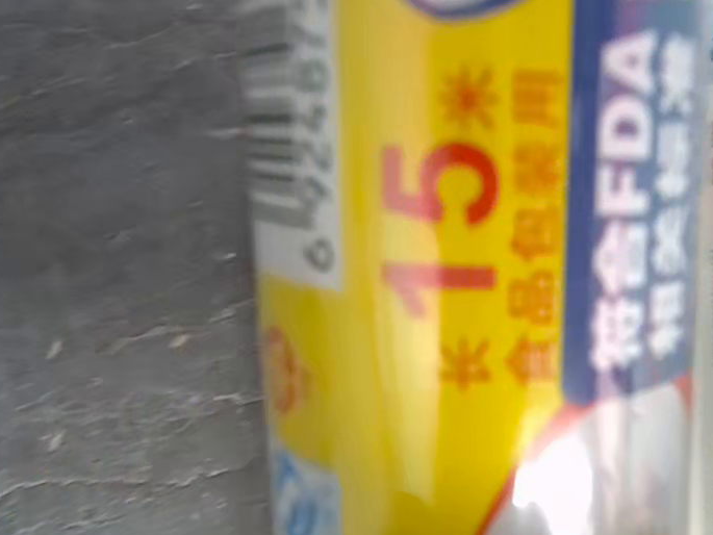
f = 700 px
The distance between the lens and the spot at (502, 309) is 5.4 cm.
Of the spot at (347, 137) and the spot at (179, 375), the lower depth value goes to the spot at (347, 137).
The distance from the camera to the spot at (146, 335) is 22.8 cm.
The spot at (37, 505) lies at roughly 21.6 cm from the camera.
